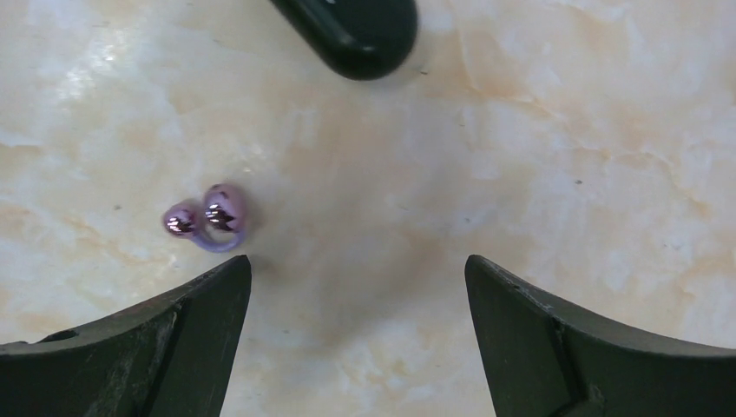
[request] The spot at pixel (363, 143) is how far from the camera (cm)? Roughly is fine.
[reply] Approximately 15 cm.
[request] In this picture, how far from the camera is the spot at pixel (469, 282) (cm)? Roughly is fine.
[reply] Approximately 14 cm.
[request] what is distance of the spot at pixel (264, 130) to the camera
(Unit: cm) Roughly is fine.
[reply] Approximately 15 cm.
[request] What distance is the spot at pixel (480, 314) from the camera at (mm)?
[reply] Approximately 130 mm.
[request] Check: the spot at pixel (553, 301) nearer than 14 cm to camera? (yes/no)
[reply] Yes.
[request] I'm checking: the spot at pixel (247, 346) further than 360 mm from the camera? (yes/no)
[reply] No.
